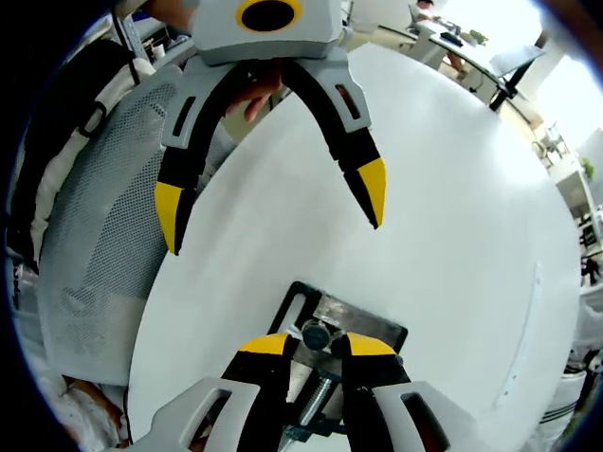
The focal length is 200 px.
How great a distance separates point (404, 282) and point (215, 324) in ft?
0.714

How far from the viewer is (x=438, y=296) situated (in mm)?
193

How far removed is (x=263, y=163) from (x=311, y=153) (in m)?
0.064

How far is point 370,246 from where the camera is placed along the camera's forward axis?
215 mm

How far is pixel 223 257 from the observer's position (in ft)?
0.703

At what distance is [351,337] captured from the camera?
3.63 inches

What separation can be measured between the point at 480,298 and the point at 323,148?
307mm

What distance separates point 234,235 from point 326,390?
18.8 centimetres

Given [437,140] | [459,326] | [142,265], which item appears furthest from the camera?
[437,140]

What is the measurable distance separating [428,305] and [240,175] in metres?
0.282

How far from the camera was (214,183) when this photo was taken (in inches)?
9.60

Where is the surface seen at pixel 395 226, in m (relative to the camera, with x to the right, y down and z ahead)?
(0.112, -0.001, 0.222)

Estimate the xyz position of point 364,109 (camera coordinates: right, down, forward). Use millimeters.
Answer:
(41, -80, 116)

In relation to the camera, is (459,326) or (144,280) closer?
(459,326)

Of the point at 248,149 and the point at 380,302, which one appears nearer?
the point at 380,302

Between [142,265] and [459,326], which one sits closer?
[459,326]

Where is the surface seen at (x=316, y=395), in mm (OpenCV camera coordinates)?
(11, 149, 132)

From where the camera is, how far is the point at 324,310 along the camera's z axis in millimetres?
155

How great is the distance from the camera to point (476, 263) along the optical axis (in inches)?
7.97

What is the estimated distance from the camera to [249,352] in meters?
0.074

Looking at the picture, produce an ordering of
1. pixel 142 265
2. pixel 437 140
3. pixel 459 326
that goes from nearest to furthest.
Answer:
1. pixel 459 326
2. pixel 142 265
3. pixel 437 140

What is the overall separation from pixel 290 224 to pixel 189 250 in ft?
0.421

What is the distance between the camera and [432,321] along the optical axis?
18.3cm
